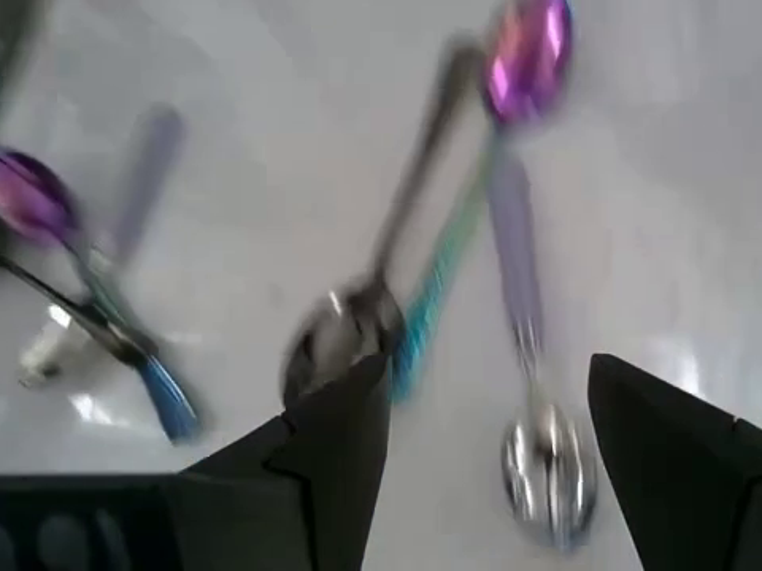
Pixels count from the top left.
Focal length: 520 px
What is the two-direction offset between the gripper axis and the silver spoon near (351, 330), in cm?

4.9 cm to the left / 3.6 cm down

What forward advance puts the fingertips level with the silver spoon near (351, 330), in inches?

3.8 in

